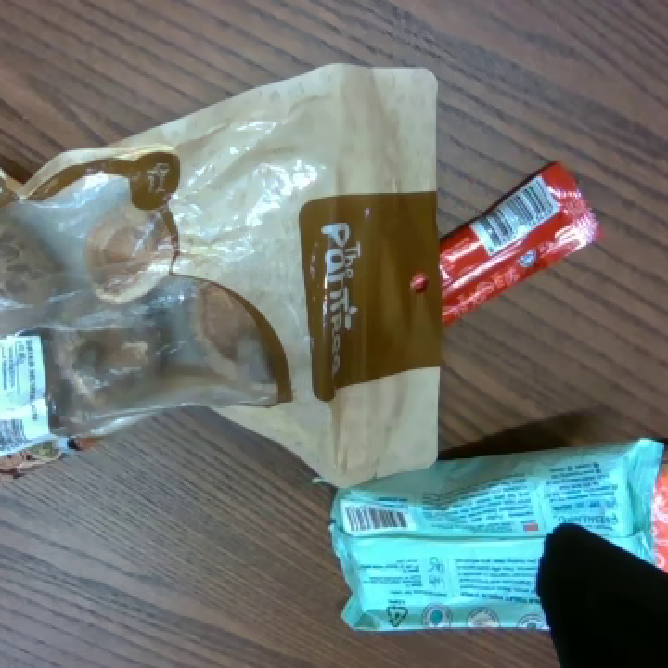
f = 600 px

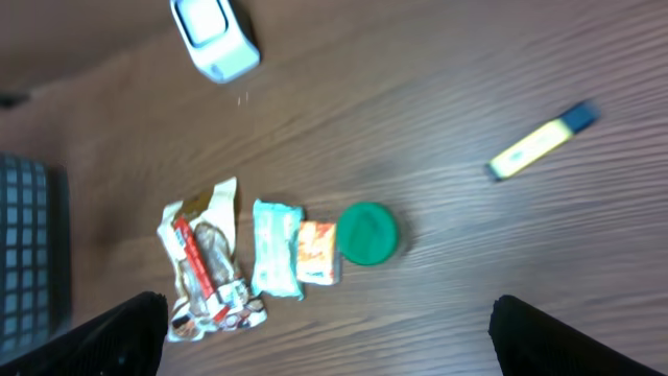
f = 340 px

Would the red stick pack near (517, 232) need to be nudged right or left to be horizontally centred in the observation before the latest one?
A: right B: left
B
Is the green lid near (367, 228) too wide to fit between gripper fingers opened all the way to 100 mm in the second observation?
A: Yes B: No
B
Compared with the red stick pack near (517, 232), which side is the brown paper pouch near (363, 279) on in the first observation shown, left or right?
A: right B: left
B
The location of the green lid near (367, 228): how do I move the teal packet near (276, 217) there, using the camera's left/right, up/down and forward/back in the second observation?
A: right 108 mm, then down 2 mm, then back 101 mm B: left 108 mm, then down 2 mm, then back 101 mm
A
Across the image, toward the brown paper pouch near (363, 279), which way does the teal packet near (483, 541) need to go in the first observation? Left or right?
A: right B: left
B
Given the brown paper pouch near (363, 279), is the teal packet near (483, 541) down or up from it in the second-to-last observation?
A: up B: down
B
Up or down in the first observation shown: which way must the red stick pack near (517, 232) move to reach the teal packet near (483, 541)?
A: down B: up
A
